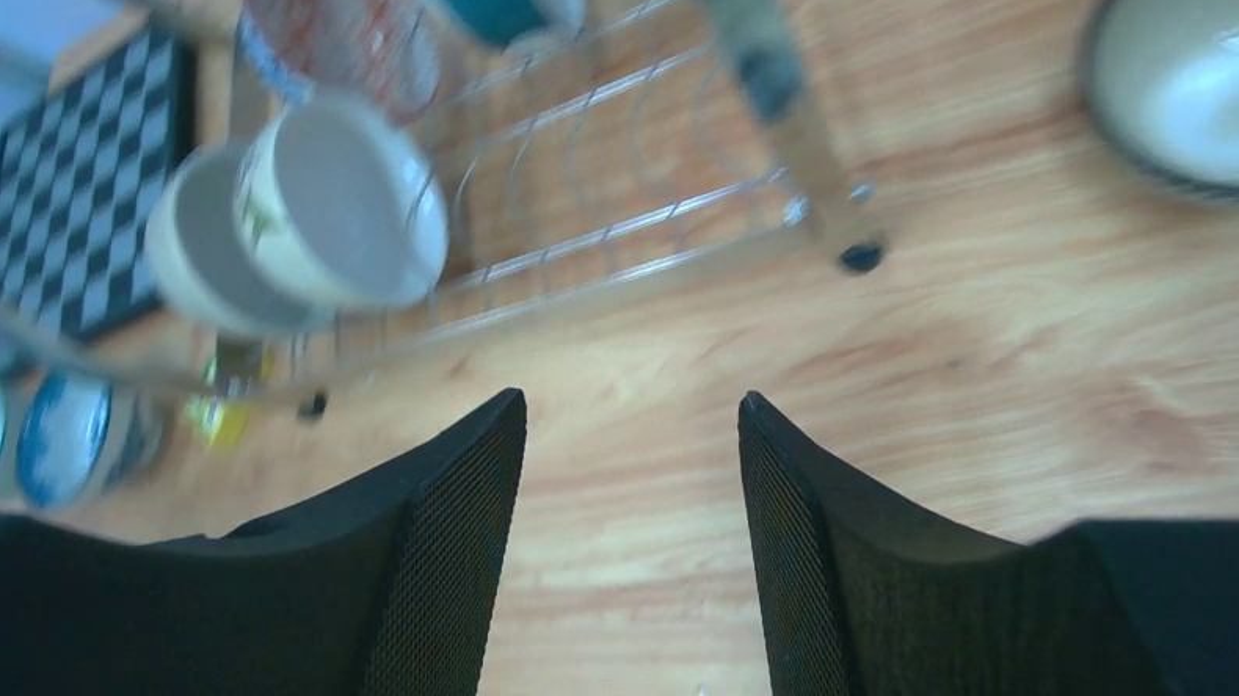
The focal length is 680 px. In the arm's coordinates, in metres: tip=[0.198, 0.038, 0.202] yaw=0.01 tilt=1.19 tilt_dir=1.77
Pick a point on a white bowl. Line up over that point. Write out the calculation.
White bowl: pixel (217, 289)
Going straight down, the gripper lands at: (818, 460)
Error right in the image ~ -0.274 m
Error up in the image ~ 0.085 m
Image right, in the arm's axes = (cos(yaw), sin(yaw)) = (cos(0.01), sin(0.01)) = (1.000, 0.010)
Image up, in the arm's axes = (-sin(yaw), cos(yaw)) = (-0.010, 1.000)
Move = error right * image right + error up * image up = -0.274 * (1.000, 0.010) + 0.085 * (-0.010, 1.000) = (-0.275, 0.082) m
Target = tip + move = (0.198, 0.038) + (-0.275, 0.082) = (-0.077, 0.120) m
Length of the move = sqrt((-0.275)**2 + 0.082**2) = 0.287 m
Lined up before moving (within 0.02 m)? 0.287 >= 0.02, so no
